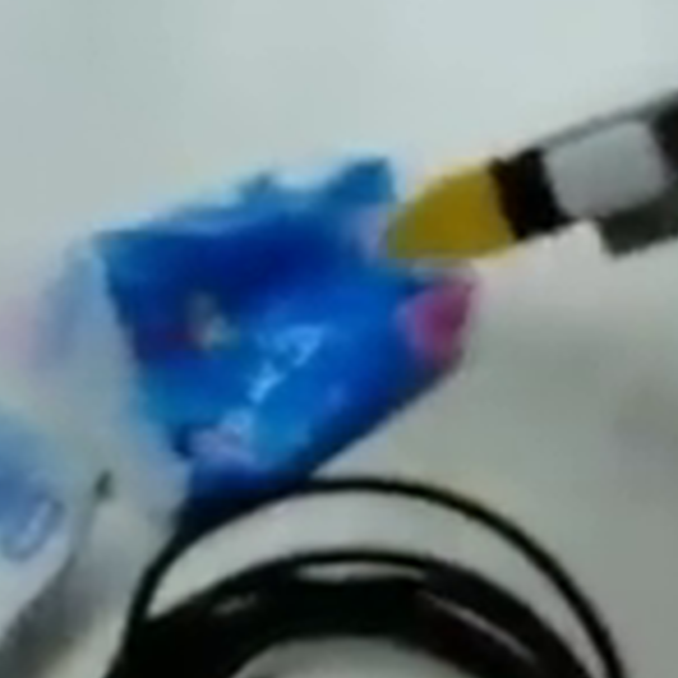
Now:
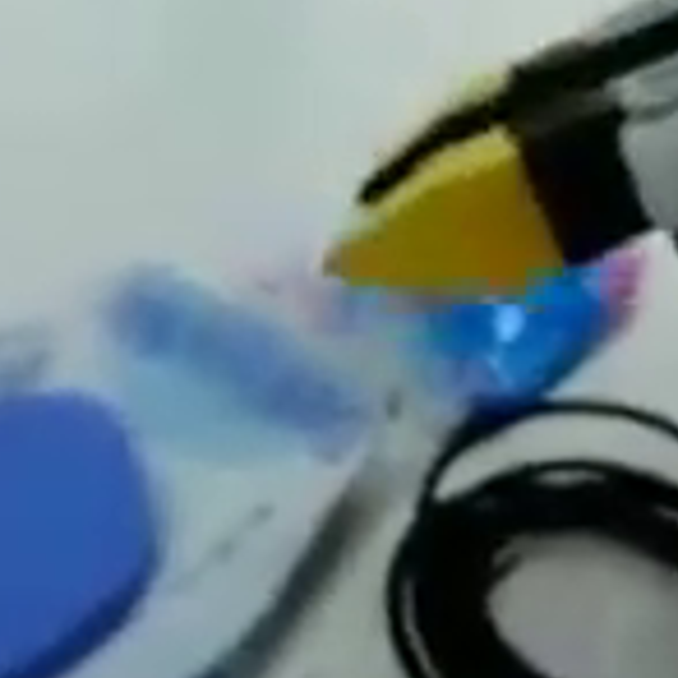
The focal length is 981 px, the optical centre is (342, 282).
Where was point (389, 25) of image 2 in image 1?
[195, 14]
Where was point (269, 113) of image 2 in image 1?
[36, 114]
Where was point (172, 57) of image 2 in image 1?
out of view
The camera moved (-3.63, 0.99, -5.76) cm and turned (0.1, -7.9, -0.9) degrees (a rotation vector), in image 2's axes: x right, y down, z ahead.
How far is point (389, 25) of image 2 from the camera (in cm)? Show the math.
Match in image 1: (195, 14)
Lens distortion: too large to triangulate
Depth: about 60.0 cm
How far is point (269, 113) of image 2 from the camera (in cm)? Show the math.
Match in image 1: (36, 114)
Lens distortion: too large to triangulate
Depth: about 45.3 cm
